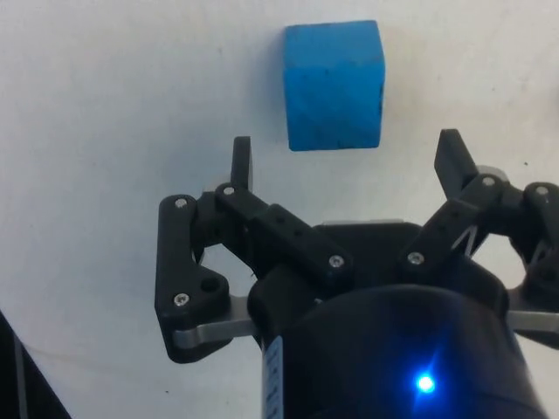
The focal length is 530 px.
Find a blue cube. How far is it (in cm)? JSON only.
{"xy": [333, 60], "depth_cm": 25.7}
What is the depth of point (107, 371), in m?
0.544
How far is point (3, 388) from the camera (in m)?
0.523
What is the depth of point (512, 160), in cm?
34.8
